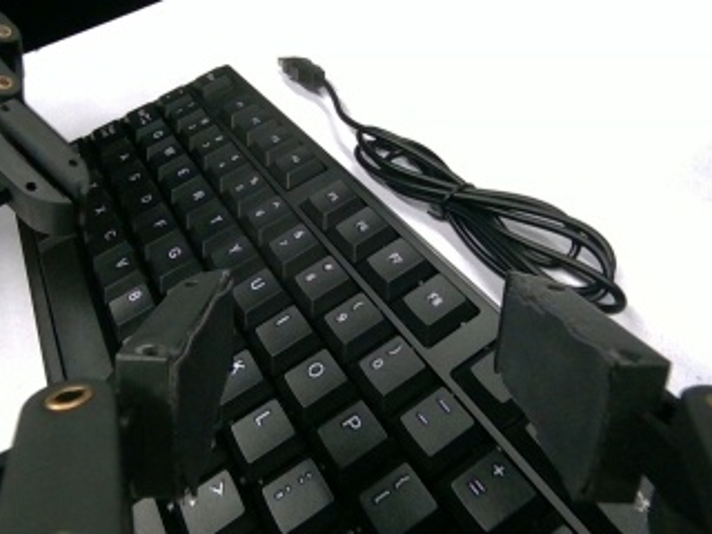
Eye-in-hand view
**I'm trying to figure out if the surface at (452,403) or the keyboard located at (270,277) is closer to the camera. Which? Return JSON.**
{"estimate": "surface at (452,403)"}

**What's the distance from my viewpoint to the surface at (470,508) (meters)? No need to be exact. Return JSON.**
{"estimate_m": 0.11}

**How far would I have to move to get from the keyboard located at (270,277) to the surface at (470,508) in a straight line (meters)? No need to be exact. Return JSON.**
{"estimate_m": 0.09}

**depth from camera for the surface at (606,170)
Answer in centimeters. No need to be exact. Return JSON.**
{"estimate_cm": 20}

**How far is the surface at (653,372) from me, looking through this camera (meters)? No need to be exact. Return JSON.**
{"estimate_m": 0.07}

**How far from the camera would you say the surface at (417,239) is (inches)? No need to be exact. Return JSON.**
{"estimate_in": 6}

